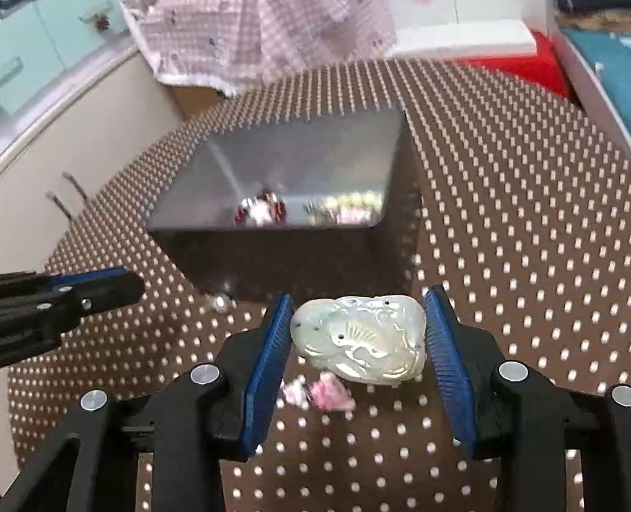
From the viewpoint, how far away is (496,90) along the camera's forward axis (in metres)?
0.306

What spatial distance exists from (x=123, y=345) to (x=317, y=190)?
0.186m

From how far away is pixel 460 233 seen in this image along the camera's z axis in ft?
0.724

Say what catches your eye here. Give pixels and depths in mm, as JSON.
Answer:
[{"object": "pale carved jade pendant", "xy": [358, 343], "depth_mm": 111}]

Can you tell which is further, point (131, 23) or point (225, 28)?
point (131, 23)

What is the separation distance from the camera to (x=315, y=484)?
15.6cm

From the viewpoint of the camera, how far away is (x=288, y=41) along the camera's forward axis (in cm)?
81.9

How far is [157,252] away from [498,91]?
34.0 cm

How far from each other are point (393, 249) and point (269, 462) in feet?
0.399

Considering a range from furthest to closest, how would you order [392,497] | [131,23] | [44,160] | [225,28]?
[131,23] → [225,28] → [44,160] → [392,497]

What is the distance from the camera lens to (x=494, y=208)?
0.731 feet

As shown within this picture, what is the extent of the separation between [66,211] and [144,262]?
0.686m

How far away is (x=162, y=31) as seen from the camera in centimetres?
88.7

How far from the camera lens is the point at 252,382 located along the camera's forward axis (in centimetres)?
7.9

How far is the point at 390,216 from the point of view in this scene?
0.167m

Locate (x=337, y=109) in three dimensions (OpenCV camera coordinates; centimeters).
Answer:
(2.1, -14.7, 36.8)

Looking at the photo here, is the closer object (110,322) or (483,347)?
(483,347)

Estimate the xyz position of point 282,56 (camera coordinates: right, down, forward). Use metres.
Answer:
(-0.088, -0.467, 0.818)
